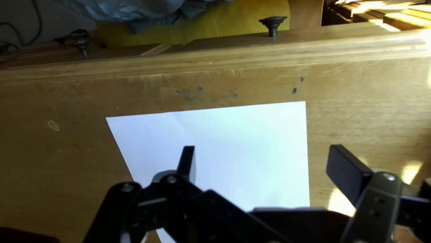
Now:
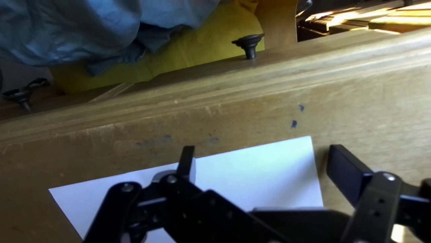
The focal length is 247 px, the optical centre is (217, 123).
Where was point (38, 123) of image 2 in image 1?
[106, 66]
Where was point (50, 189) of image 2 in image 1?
[106, 118]
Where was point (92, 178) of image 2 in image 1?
[139, 113]
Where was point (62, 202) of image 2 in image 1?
[114, 129]
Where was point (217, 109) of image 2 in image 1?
[239, 72]
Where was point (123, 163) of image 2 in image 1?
[164, 104]
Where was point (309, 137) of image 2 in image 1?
[304, 102]
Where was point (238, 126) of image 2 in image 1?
[253, 87]
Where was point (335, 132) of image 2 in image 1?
[324, 101]
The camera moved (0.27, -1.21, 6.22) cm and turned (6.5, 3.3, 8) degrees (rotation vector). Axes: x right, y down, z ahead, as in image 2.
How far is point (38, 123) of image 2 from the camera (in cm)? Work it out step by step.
In image 1: (106, 66)
Lens distortion: small
Corrected for the turn = (106, 66) rotated by (-6.5, -3.3, -8) degrees = (85, 111)
Parallax in x = 85 - 38 = 47 px
Pixels from centre = 85 - 217 = -132 px
Depth = (focal length · move right - pixels from centre · move ahead) / parallax = (247 · 0.27 - (-132) · 6.22) / 47 = (66.69 - (-821.04)) / 47 = 887.73 / 47 = 18.9 cm
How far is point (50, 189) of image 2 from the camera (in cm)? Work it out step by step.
In image 1: (106, 118)
Lens distortion: small
Corrected for the turn = (106, 118) rotated by (-6.5, -3.3, -8) degrees = (90, 163)
Parallax in x = 90 - 50 = 40 px
Pixels from centre = 90 - 217 = -127 px
Depth = (focal length · move right - pixels from centre · move ahead) / parallax = (247 · 0.27 - (-127) · 6.22) / 40 = (66.69 - (-789.94)) / 40 = 856.63 / 40 = 21.4 cm
